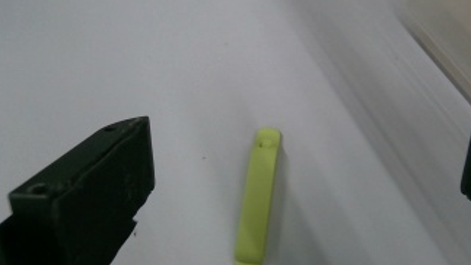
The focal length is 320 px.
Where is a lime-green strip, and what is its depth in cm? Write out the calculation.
Pixel: (258, 195)
Edges: (243, 195), (273, 200)
Span in the image = sqrt((273 - 243)**2 + (200 - 195)**2) = 30 px
True span ~ 1.5 cm
Depth = focal length * true span / span in the image = 320 * 1.5 / 30 = 16.0 cm
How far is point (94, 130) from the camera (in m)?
0.181
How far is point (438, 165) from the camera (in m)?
0.162
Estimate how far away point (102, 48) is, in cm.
20.6
